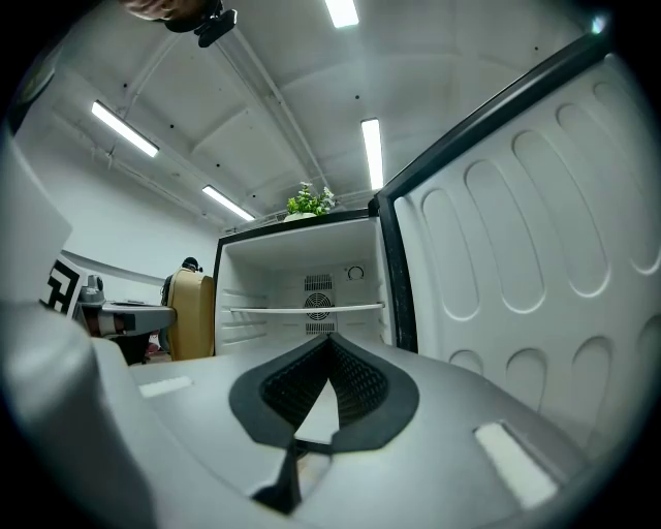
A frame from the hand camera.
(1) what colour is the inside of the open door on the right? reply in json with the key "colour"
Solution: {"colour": "white"}
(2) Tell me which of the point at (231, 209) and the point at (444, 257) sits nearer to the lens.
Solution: The point at (444, 257) is nearer.
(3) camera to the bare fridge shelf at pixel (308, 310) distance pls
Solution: 12 in.
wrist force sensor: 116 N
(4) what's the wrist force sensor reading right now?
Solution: 116 N
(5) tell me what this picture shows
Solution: a fisheye view from a gripper facing an open, empty fridge in a white room with strip lights on the ceiling.
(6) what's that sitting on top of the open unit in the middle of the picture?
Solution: it's a leafy green plant with small white flowers.
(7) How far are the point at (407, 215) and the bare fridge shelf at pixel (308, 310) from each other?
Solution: The distance is about 10 in.
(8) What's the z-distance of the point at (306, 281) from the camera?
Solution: Around 19 in.
